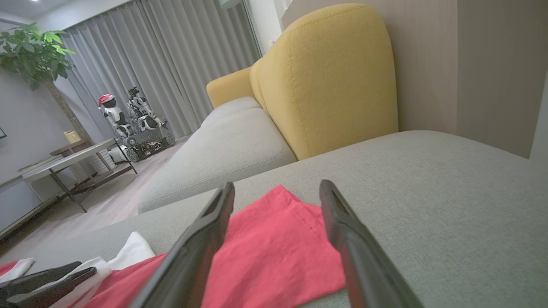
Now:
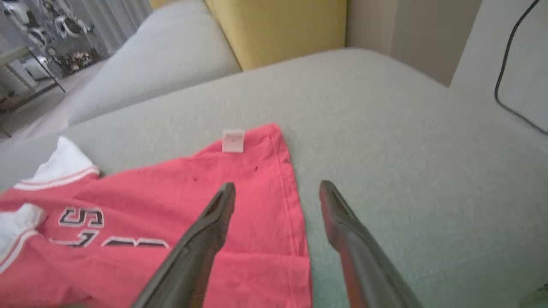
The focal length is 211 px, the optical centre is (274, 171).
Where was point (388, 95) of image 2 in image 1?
[487, 187]
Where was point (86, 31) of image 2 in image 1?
[160, 125]
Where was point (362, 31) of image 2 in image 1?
[418, 115]
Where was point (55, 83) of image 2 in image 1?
[130, 166]
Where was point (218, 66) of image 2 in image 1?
[274, 154]
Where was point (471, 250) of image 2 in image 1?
out of view
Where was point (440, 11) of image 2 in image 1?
[504, 90]
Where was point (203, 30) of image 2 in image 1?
[257, 123]
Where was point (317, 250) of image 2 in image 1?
out of view
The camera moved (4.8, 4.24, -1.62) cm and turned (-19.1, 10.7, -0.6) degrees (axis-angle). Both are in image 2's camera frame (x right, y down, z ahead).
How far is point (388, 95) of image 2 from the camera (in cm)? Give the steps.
Match in image 1: (487, 187)
Lens distortion: too large to triangulate
Depth ≈ 30.9 cm
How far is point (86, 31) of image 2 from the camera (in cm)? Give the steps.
Match in image 1: (160, 125)
Lens distortion: too large to triangulate
Depth ≈ 246.1 cm
